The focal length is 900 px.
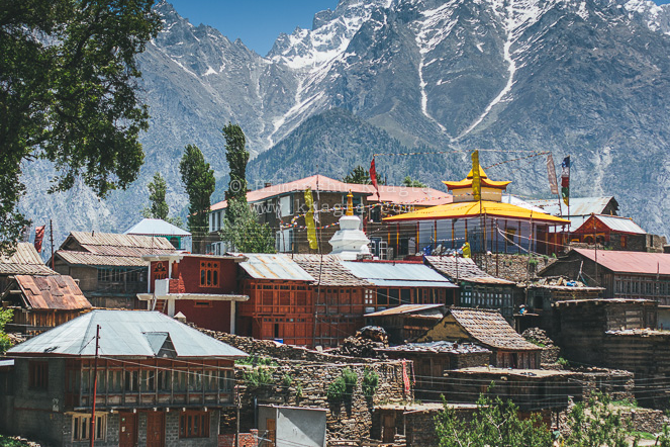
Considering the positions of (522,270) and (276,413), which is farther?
(522,270)

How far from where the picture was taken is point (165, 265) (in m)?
58.5

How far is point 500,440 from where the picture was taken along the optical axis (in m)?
39.2

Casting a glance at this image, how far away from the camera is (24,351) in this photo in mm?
41203

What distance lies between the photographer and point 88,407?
134ft

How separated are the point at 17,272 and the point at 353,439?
1024 inches

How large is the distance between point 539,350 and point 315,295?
14.9 meters

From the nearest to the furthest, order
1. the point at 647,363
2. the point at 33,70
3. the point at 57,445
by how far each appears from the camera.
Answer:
1. the point at 33,70
2. the point at 57,445
3. the point at 647,363

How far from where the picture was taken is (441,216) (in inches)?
3053

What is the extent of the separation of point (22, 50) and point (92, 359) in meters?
14.6

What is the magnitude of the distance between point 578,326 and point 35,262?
38595 millimetres

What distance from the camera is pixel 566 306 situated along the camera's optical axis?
213ft

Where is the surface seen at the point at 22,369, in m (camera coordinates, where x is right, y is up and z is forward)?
(-14.84, -6.93, 42.98)

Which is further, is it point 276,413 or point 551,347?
point 551,347

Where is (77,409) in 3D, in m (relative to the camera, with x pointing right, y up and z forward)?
(-11.54, -8.30, 40.56)

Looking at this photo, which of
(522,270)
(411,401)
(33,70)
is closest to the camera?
(33,70)

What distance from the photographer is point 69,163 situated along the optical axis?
3834 centimetres

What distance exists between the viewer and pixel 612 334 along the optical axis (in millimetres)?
61790

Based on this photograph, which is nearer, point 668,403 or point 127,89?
point 127,89

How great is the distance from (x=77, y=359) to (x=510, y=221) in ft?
154

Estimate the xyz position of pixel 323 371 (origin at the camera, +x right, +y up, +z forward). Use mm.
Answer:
(-599, -7973, 48814)

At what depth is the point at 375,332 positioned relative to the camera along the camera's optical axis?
5761 cm

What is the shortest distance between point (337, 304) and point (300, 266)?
3734mm
